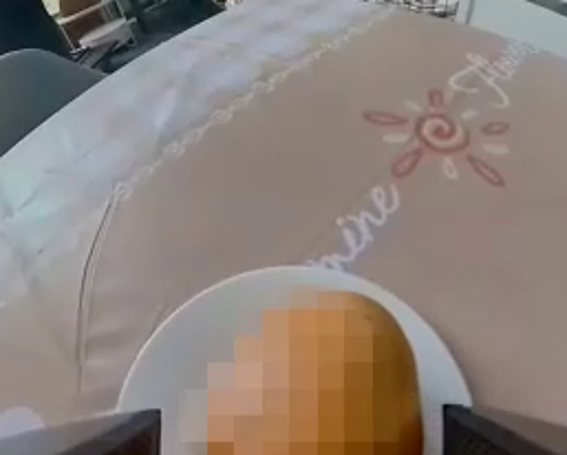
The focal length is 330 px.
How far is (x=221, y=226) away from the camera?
0.20 metres

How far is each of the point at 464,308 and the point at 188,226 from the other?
0.549 ft

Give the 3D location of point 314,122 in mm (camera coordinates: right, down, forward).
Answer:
(23, -82, 255)

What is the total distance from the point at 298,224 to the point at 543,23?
0.68m

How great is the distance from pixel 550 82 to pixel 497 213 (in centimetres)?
20.8

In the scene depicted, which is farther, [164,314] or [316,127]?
[316,127]

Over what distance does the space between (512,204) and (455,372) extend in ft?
0.40

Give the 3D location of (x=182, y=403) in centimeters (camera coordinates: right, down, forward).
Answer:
(-4.8, 8.0, 14.0)

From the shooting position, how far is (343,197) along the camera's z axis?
0.672 ft

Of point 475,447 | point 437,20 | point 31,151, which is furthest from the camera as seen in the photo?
point 437,20

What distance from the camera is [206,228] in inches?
8.13

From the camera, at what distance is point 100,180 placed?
9.98 inches

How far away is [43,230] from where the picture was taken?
23.1cm

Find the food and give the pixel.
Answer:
(309,431)

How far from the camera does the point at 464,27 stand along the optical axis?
34.4 centimetres

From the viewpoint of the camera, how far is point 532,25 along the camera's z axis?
1.632 feet

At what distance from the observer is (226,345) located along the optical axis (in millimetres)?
153

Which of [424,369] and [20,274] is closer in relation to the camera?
[424,369]
